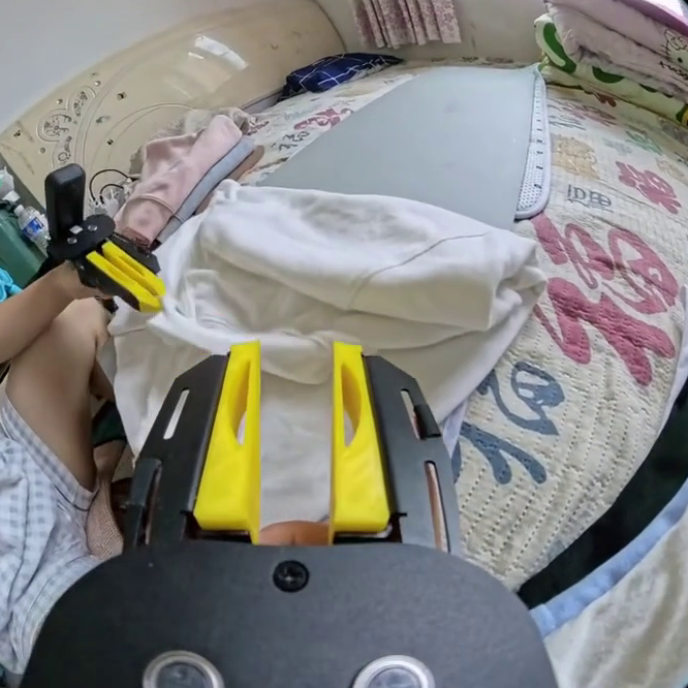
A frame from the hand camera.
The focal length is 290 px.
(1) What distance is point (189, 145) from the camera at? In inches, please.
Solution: Roughly 35.5 inches.
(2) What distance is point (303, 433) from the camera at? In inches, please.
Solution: Roughly 12.2 inches.
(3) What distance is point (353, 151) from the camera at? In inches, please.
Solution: Roughly 27.2 inches.
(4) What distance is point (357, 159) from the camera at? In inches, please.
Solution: Roughly 25.7 inches.
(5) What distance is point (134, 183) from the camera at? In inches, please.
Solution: Roughly 39.6 inches.
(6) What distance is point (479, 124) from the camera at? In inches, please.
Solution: Roughly 26.6 inches.
